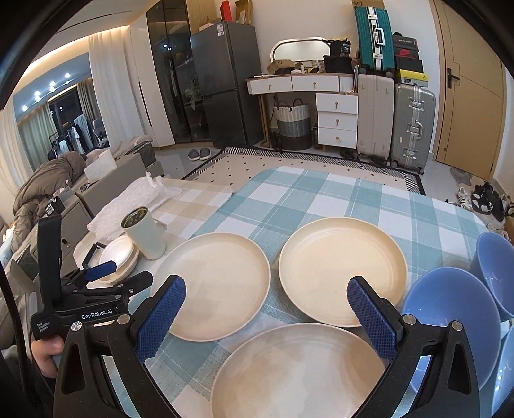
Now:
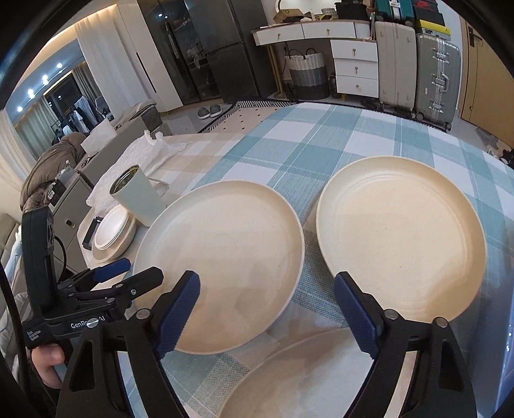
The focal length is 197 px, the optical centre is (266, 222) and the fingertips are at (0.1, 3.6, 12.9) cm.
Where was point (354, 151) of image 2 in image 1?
[314, 212]
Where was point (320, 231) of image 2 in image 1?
[281, 271]
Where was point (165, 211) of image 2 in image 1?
[173, 251]
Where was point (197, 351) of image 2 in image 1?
[193, 339]
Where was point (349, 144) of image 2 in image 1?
[311, 206]
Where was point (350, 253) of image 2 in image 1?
[302, 287]
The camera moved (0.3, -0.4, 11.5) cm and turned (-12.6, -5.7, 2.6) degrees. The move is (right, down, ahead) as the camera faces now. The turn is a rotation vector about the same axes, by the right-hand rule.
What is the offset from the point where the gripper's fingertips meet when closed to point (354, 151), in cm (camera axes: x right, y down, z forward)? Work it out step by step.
Same point in image 1: (314, 212)
Lens distortion: too large to triangulate
Depth ≈ 27.7 cm
Right of the camera ≈ 14.1 cm
Down from the camera ≈ -11.2 cm
Offset = (right, down, depth) − fingertips = (14.1, -11.2, 27.7) − (0.1, 3.6, 12.9) = (14.0, -14.8, 14.8) cm
Between the fingers? no
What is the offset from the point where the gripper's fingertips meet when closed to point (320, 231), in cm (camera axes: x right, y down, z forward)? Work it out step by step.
Same point in image 1: (281, 271)
Lens distortion: small
Without the rotation = (281, 271) rotated by (12.6, 5.7, -2.6) degrees = (301, 226)
Disparity in x = 301 − 320 = -19 px
Pixels from centre = 301 − 266 = 35 px
Depth = (focal length × move right − pixels from centre × move ahead) / disparity = (197 × 0.3 − 35 × 11.5) / (-19) = (59.1 − 402.5) / (-19) = -343.4 / (-19) = 18.1 cm
Right of the camera = (x − centre x) × depth / focal length = (320 − 266) × 18.1 / 197 = 5.0 cm
Down from the camera = (y − centre y) × depth / focal length = (231 − 222) × 18.1 / 197 = 0.8 cm
Offset = (right, down, depth) − fingertips = (5.0, 0.8, 18.1) − (0.1, 3.6, 12.9) = (4.9, -2.8, 5.2) cm
Between the fingers? no
